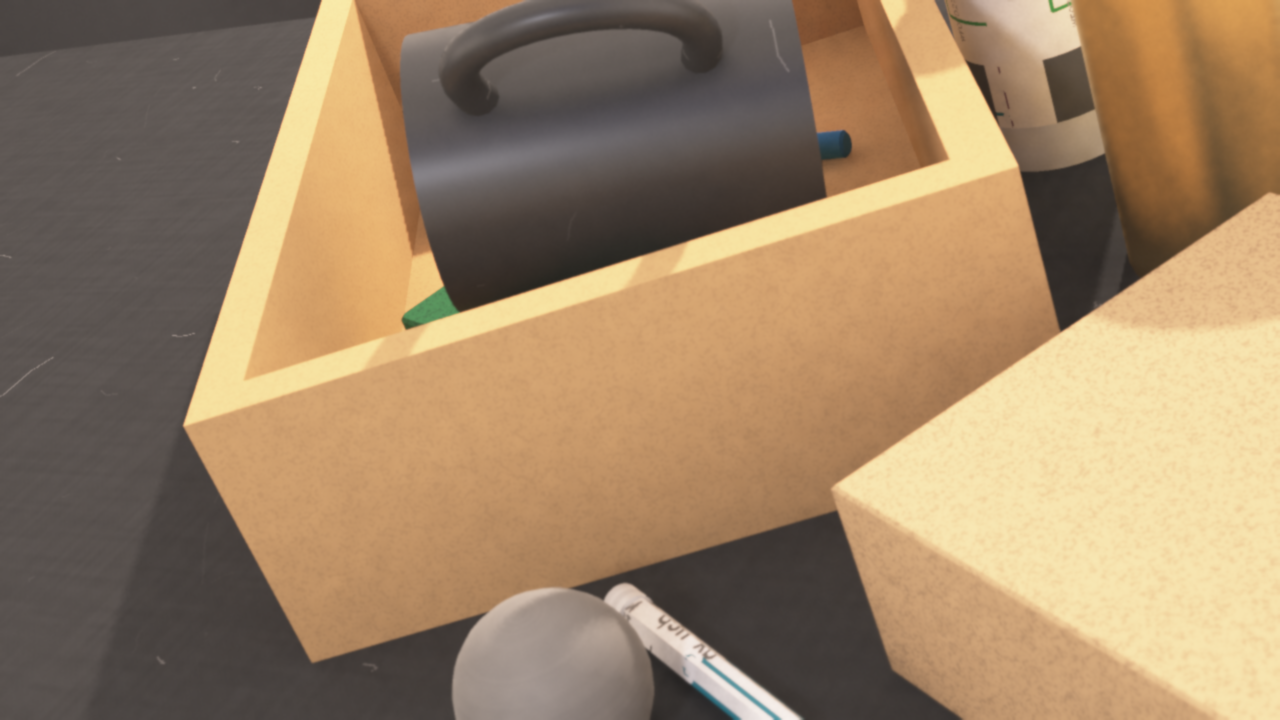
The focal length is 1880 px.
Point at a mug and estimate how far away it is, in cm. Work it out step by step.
Pixel: (601, 134)
Edges: (414, 179), (804, 66)
Size in the image = sqrt((804 - 414)^2 + (179 - 66)^2) = 406 px
Actual size ≈ 10.0 cm
Depth = focal length * actual size / size in the image = 1880 * 10.0 / 406 = 46.3 cm
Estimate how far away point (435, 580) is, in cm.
46.4
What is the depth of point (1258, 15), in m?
0.431
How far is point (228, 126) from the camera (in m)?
0.846
